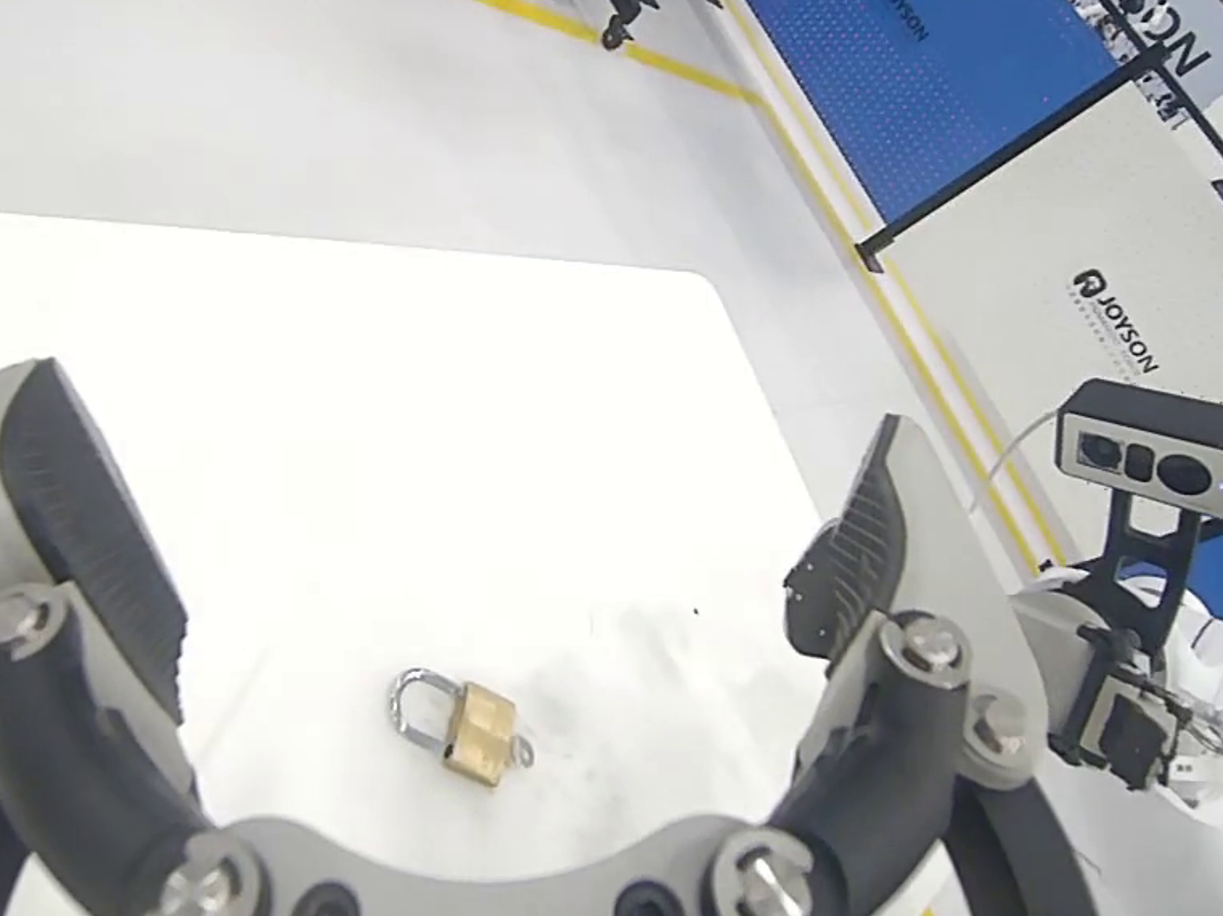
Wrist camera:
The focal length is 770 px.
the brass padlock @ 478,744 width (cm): 4.3
